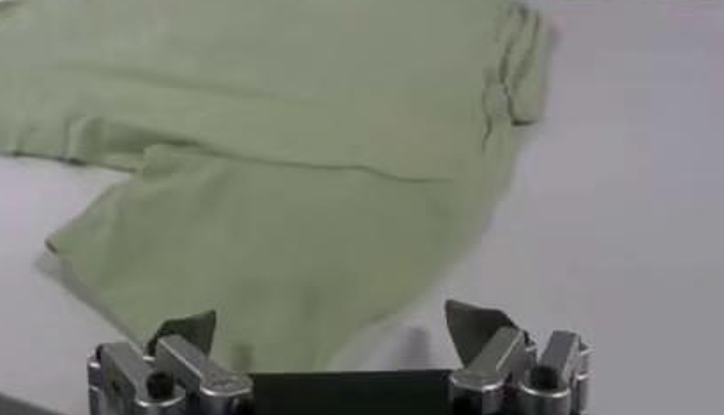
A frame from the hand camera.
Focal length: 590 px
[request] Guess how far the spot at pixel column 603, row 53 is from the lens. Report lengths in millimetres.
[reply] Around 490 mm.
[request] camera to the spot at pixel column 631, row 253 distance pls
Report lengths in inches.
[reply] Around 11.8 in.
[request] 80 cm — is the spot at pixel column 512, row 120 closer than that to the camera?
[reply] Yes.
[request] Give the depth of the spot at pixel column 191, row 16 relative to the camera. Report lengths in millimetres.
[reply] Around 569 mm.
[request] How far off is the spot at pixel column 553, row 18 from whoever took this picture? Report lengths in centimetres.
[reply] Around 55.3 cm.
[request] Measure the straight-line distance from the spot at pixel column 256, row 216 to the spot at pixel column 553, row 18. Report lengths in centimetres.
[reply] Around 37.8 cm.
